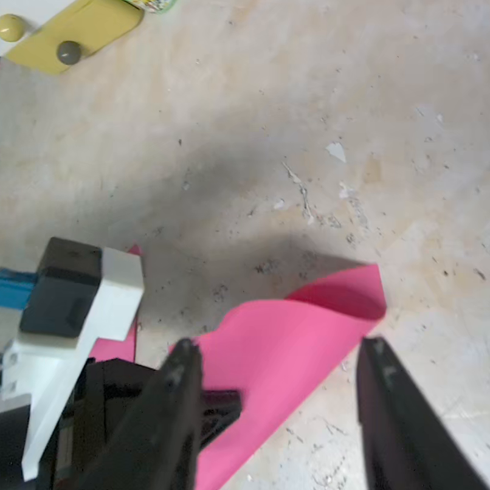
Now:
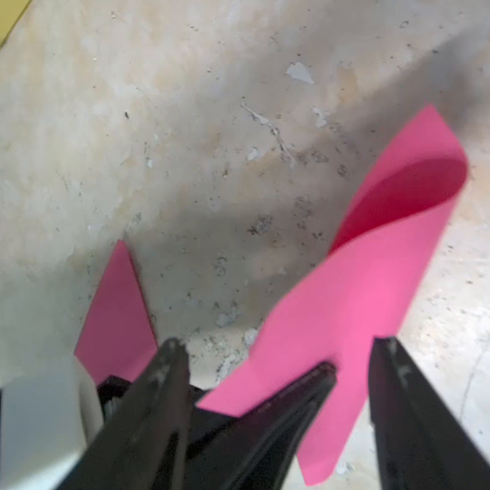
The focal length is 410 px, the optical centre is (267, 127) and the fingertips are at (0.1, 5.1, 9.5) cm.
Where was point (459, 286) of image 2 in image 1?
[424, 363]
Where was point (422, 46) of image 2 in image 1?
[437, 160]
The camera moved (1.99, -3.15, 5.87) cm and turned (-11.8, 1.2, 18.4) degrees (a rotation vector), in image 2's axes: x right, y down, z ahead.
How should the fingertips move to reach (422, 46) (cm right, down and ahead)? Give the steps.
Match in image 1: (437, 160)
Lens distortion: small, but non-square pixels can throw off triangulation
Estimated depth: about 20.9 cm
Right of the camera: about 7.9 cm
Down from the camera: about -3.8 cm
Offset = (right, down, depth) - fingertips = (7.9, -3.8, 20.9) - (0.1, 5.1, 9.5) = (7.8, -8.9, 11.4) cm
Would closing now pinch that exact spot? no
